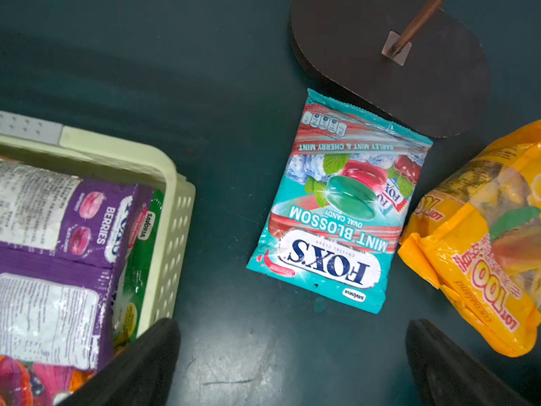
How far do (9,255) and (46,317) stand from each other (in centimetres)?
4.5

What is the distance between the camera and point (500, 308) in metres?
0.191

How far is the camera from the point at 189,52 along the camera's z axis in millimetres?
232

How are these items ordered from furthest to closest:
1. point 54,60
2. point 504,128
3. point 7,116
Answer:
point 504,128, point 54,60, point 7,116

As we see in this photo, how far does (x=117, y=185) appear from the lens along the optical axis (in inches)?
7.19

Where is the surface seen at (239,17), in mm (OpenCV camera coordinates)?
(-30, -172, 236)

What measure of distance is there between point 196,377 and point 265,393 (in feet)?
0.217

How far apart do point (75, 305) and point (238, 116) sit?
18.4cm

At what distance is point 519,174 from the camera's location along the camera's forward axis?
19.4 centimetres

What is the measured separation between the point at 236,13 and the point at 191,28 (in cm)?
4.6

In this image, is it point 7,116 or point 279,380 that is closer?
point 7,116

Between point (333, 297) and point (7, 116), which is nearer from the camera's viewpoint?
point (7, 116)

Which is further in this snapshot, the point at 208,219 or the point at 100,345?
the point at 208,219

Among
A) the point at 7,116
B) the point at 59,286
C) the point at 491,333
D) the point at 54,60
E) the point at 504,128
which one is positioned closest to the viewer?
the point at 7,116

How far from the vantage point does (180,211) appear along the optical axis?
18.4cm

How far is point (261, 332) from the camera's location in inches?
9.17

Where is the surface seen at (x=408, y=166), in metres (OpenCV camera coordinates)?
(0.136, -0.033, 0.223)

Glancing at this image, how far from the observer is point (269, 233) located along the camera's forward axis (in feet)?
0.712

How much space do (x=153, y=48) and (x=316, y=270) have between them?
0.246 metres

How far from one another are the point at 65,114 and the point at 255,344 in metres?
0.259

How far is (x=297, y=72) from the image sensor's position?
0.785ft

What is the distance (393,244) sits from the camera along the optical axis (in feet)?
0.731

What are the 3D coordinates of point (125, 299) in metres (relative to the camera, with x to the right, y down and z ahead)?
(-0.117, 0.073, 0.208)
